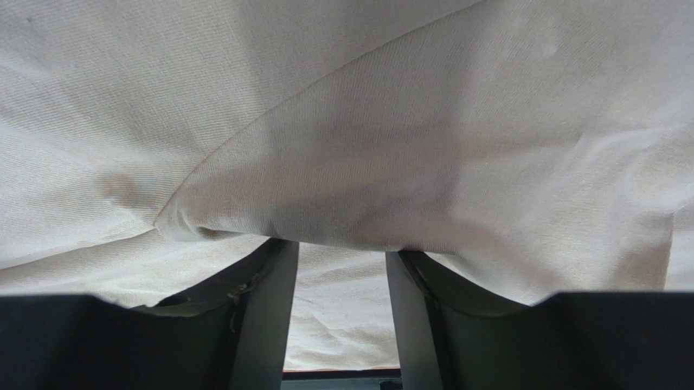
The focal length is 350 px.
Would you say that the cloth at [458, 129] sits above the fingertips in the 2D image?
yes
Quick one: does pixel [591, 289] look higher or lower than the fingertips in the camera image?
lower
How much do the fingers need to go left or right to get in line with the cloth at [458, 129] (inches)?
1.4 to the right
